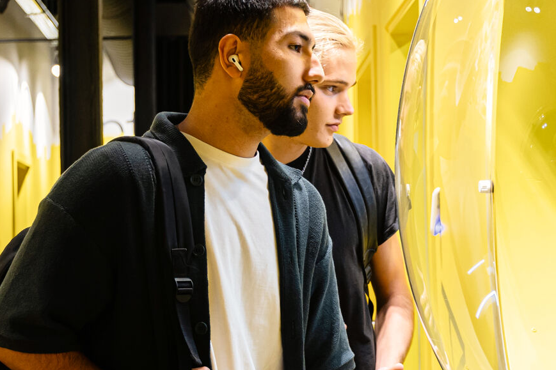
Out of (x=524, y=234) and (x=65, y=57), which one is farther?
(x=65, y=57)

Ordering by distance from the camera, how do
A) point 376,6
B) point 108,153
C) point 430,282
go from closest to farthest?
1. point 108,153
2. point 430,282
3. point 376,6

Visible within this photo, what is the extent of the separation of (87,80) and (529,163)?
110 inches

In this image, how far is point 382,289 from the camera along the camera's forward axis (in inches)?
80.7

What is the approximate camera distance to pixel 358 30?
406 cm

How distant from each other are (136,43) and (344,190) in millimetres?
7165

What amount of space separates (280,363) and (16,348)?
0.42 metres

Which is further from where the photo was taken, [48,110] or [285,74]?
[48,110]

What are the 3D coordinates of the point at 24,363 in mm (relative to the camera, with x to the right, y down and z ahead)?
(-360, 255, 1112)

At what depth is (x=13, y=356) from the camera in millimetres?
1113

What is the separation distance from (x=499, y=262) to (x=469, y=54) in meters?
0.35

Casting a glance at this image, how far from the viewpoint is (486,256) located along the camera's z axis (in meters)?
1.26

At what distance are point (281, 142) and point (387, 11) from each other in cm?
139

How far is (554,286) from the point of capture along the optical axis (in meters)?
1.28

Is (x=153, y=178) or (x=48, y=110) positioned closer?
(x=153, y=178)

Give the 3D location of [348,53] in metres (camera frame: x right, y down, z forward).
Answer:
(0.18, -0.33, 2.01)

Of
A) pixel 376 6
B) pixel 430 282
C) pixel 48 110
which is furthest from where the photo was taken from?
pixel 48 110

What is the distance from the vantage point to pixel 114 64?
1052 centimetres

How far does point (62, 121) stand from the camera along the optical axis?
3.72m

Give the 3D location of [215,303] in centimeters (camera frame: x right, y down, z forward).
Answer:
(-10, 19, 122)

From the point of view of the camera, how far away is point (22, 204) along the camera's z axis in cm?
733

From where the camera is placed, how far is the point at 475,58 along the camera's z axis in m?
1.31

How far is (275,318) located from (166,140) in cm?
34
